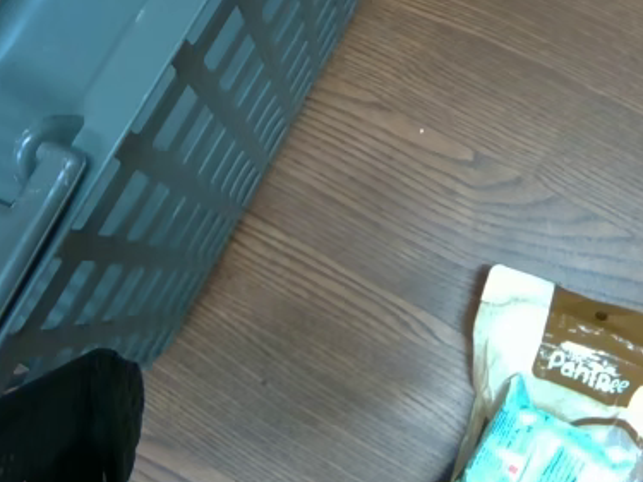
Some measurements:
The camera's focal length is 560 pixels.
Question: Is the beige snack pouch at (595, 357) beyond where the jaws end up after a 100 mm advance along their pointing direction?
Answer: yes

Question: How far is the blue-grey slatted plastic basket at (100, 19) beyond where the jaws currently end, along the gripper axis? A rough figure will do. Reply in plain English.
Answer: The fingertips would come level with the blue-grey slatted plastic basket at (100, 19) after a forward move of 369 mm.

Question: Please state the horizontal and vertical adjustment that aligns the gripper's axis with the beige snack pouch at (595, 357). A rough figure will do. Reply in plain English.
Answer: The alignment correction needed for the beige snack pouch at (595, 357) in the end effector's frame is 124 mm to the right and 182 mm down.

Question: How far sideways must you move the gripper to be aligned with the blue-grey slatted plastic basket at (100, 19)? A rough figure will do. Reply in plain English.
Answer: The side offset from the fingertips to the blue-grey slatted plastic basket at (100, 19) works out to 233 mm to the left.

